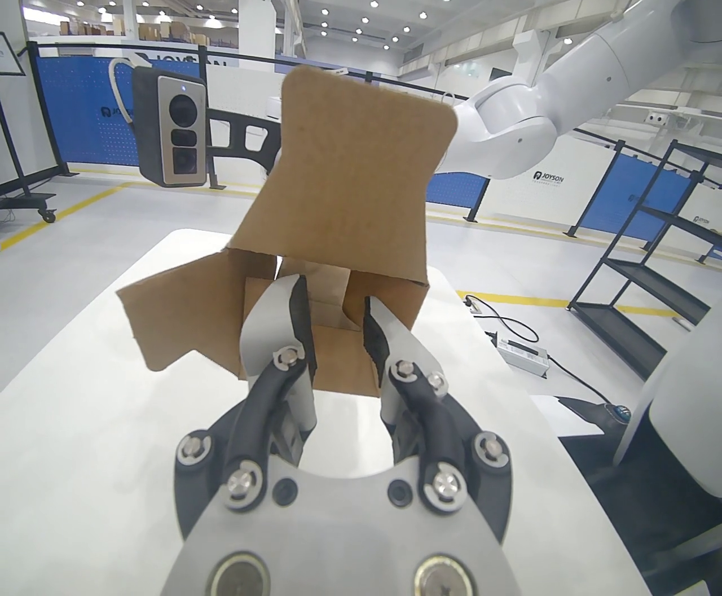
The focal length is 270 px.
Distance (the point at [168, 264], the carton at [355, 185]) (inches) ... 18.6
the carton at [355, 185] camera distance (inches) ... 3.3
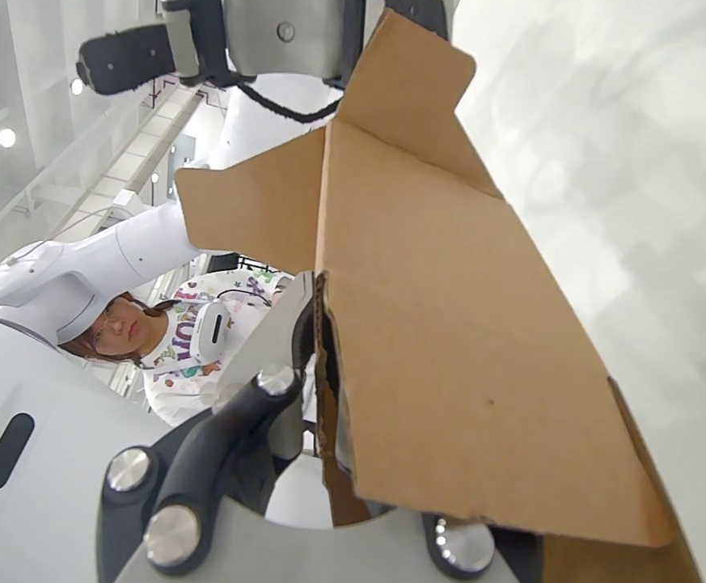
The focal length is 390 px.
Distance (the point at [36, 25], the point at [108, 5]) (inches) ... 49.2
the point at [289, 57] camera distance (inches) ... 7.0
